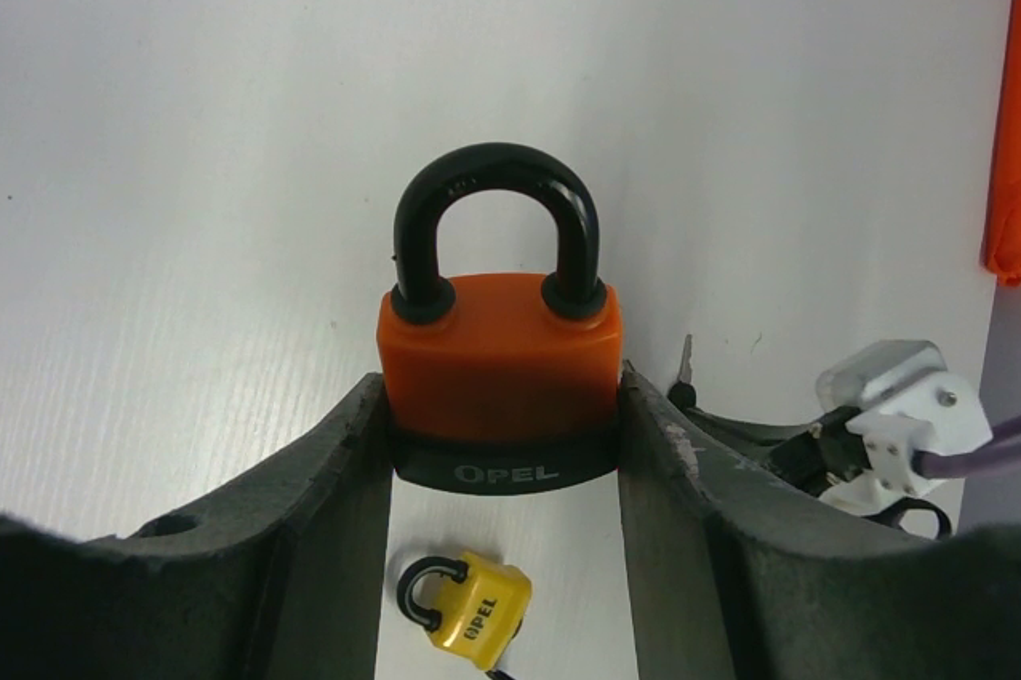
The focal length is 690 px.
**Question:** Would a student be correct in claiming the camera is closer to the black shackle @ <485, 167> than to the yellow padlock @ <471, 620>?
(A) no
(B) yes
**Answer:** B

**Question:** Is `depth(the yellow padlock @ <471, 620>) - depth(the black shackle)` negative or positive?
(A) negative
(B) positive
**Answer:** B

